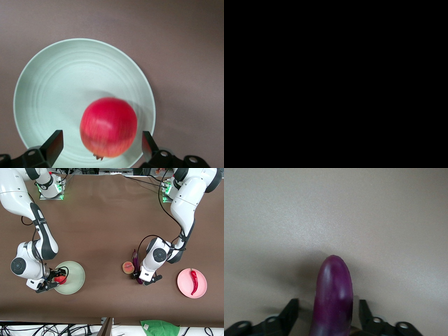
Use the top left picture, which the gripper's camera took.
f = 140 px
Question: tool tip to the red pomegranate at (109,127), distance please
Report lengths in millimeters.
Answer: 13 mm

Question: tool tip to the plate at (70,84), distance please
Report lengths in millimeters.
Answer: 110 mm

